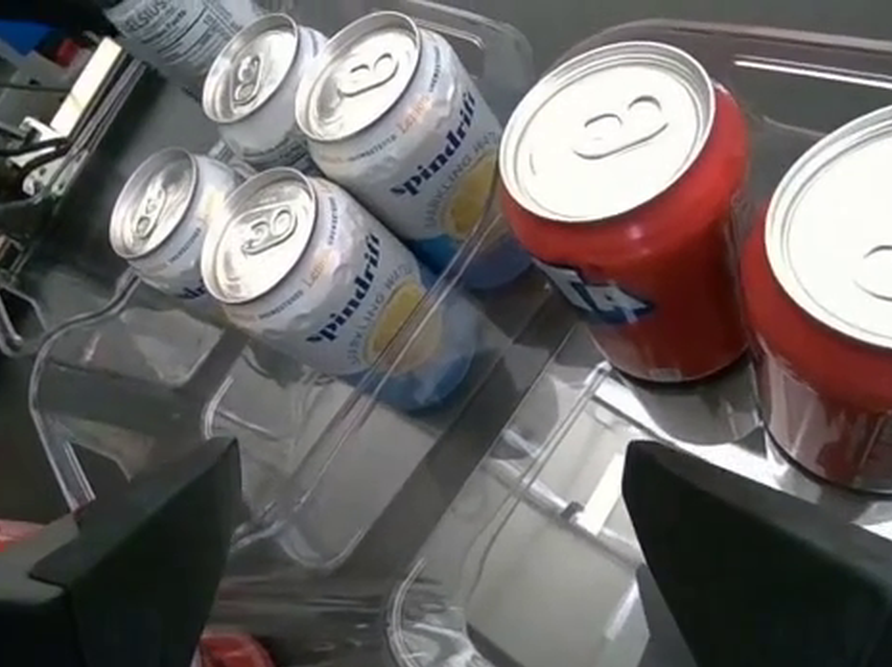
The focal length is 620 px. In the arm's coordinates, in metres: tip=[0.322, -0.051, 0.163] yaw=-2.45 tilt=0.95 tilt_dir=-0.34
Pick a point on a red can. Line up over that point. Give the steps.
Red can: pixel (864, 275)
Spot straight below the gripper: (659, 541)
Offset right in the picture ≈ 0.071 m
Offset up in the picture ≈ 0.034 m
Picture right, in the arm's axes = (cos(yaw), sin(yaw)) = (cos(-2.45), sin(-2.45)) = (-0.770, -0.638)
Picture up, in the arm's axes = (-sin(yaw), cos(yaw)) = (0.638, -0.770)
Move = offset right × picture right + offset up × picture up = 0.071 × (-0.770, -0.638) + 0.034 × (0.638, -0.770) = (-0.033, -0.071) m
Target = tip + move = (0.322, -0.051) + (-0.033, -0.071) = (0.289, -0.122) m
Length of the move = √((-0.033)² + (-0.071)²) = 0.078 m
Already lined up (within 0.02 m)? 0.078 ≥ 0.02, so no
